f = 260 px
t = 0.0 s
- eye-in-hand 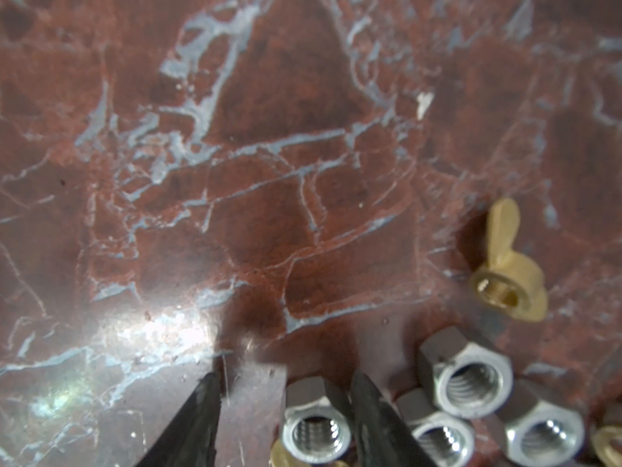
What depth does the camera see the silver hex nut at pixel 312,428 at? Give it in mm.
96
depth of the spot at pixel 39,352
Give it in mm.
85
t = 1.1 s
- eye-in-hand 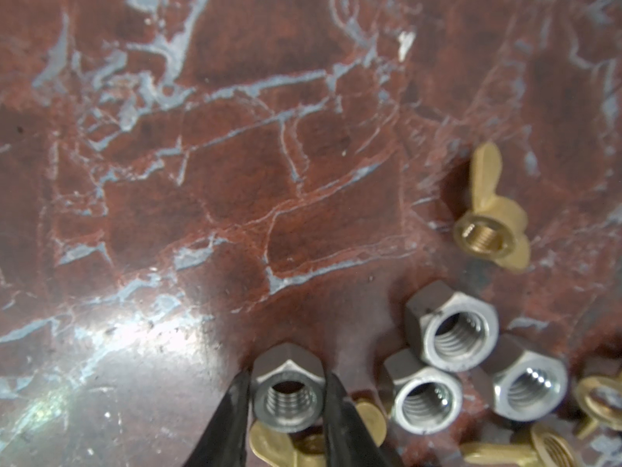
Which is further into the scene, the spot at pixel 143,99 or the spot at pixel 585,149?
spot at pixel 585,149
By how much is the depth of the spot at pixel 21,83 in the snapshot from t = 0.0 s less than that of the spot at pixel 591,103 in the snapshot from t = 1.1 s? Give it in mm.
22
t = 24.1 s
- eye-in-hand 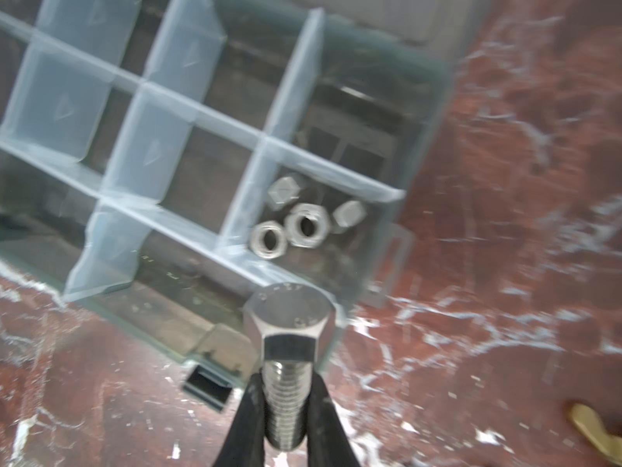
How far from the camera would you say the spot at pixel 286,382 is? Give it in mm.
73
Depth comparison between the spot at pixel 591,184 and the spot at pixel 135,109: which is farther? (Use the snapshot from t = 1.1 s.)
spot at pixel 591,184
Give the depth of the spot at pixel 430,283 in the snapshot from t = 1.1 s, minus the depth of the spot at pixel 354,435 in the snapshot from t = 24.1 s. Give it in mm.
-97
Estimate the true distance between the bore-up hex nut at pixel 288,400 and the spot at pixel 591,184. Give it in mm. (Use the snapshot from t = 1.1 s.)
119
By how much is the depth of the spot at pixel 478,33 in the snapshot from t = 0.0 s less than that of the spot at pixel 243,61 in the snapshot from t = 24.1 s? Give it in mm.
113
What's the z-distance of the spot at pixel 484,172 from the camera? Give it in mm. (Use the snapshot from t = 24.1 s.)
188
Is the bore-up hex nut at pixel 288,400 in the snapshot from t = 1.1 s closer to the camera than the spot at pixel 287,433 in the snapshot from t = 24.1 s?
no
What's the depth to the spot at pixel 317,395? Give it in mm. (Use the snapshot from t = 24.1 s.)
78
